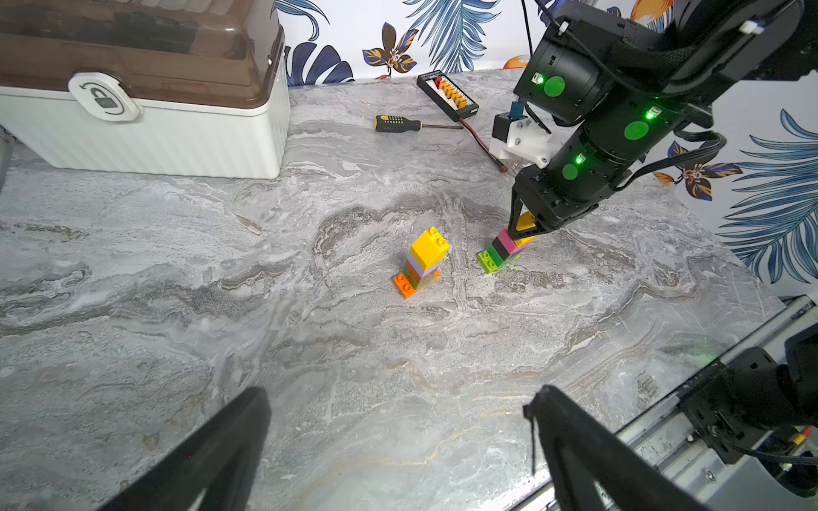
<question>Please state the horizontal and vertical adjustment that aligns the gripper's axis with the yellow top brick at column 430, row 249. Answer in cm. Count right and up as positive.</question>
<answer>(3.2, -7.1)</answer>
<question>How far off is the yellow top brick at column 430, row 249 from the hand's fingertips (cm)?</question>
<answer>24.7</answer>
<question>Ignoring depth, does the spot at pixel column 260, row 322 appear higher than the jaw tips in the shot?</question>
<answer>yes</answer>
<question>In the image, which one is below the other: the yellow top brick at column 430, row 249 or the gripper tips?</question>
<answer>the gripper tips</answer>
